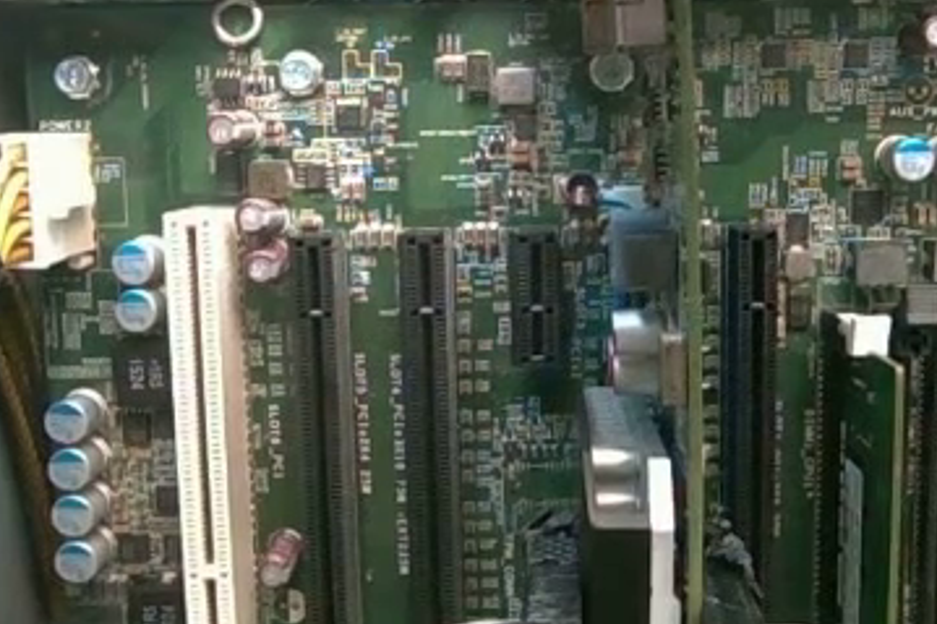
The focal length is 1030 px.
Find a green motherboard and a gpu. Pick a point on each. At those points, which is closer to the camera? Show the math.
Green motherboard: at (507, 155), depth ~ 19.7 cm
Gpu: at (630, 622), depth ~ 12.8 cm
Depths: 12.8 < 19.7
Closer to the camera: gpu
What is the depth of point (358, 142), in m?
0.196
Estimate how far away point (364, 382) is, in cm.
20.0
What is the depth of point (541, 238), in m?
0.194
